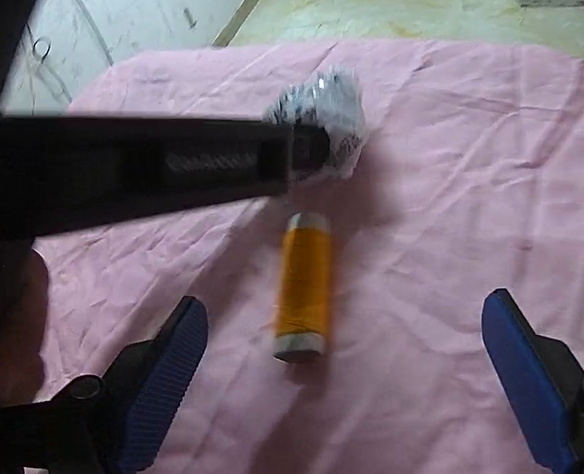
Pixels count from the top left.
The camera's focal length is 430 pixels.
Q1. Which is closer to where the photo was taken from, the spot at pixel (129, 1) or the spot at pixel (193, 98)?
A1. the spot at pixel (193, 98)

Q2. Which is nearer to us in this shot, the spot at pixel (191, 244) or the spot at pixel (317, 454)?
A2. the spot at pixel (317, 454)

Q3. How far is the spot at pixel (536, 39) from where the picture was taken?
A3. about 1364 mm

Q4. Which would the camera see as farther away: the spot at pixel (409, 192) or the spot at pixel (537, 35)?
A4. the spot at pixel (537, 35)

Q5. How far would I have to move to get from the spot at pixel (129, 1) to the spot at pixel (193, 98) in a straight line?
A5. about 1457 mm

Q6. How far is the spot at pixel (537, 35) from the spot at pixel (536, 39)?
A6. about 34 mm

